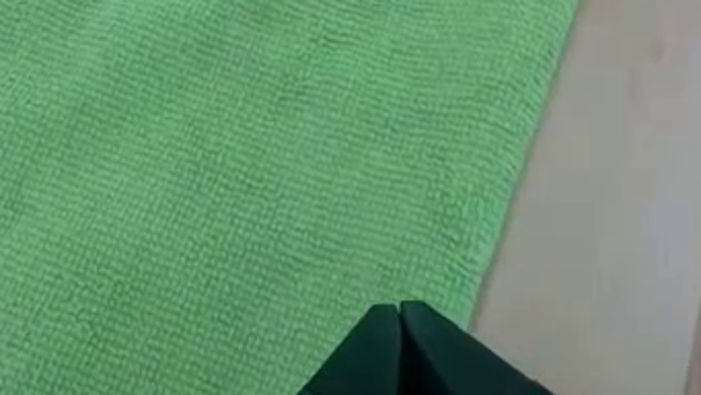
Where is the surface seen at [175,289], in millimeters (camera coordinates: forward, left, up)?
(143, 38, -20)

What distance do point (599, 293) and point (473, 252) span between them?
2.8cm

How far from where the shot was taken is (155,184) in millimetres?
151

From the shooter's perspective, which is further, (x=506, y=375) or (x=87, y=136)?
(x=87, y=136)

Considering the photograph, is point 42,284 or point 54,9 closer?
point 42,284

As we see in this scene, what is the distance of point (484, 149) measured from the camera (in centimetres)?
15.2

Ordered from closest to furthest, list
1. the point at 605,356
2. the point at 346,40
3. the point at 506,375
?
the point at 506,375 < the point at 605,356 < the point at 346,40

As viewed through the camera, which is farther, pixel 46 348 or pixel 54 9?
pixel 54 9

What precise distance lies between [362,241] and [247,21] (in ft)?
0.20

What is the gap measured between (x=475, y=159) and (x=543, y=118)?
1.9cm

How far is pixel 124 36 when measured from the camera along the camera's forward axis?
0.539 feet

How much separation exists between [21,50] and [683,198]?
0.16m

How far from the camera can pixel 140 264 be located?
0.14 metres

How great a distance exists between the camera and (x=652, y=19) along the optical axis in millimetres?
163

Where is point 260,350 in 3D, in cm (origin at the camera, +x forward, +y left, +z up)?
(13.8, 1.9, -3.2)

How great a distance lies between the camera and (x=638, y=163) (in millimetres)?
151

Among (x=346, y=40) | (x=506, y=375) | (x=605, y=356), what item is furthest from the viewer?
(x=346, y=40)

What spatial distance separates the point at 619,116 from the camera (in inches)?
6.10

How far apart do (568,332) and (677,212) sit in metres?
0.04

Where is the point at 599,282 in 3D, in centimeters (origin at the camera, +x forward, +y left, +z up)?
(14.3, -5.3, -1.8)

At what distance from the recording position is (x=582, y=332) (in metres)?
0.14

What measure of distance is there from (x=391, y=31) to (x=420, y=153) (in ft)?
0.10

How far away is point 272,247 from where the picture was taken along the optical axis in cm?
14.7
